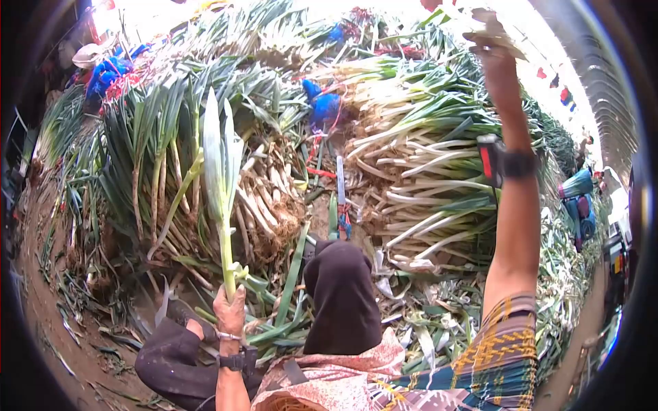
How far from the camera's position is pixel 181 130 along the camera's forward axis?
2.099 feet

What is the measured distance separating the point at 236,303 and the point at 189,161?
0.551m

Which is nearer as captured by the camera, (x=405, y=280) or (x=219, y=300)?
(x=219, y=300)

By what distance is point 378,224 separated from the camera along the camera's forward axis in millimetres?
873

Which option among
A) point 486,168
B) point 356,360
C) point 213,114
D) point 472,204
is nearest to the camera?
point 486,168

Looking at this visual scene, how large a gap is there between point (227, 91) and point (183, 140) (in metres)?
0.271

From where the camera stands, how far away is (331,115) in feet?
3.384

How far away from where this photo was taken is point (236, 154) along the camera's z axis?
526 mm

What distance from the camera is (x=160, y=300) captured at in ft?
1.876

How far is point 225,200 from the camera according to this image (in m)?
0.446

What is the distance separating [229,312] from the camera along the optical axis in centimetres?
33.1

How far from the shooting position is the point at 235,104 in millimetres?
728

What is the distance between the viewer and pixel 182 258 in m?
0.643

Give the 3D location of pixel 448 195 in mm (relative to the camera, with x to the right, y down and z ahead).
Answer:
(552, -21, 831)

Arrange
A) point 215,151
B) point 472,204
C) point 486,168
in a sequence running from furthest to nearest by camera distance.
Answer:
1. point 472,204
2. point 215,151
3. point 486,168

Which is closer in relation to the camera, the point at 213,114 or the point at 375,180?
the point at 213,114

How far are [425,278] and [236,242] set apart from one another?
2.645 ft

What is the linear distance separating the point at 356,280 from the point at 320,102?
96.8 centimetres

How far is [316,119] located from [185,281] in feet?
3.237

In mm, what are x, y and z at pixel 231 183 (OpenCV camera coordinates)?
(-226, -40, 479)

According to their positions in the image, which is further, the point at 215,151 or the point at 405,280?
the point at 405,280

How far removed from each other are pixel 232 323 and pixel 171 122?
0.695 meters

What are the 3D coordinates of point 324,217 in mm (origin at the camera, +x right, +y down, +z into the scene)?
(-2, 74, 904)
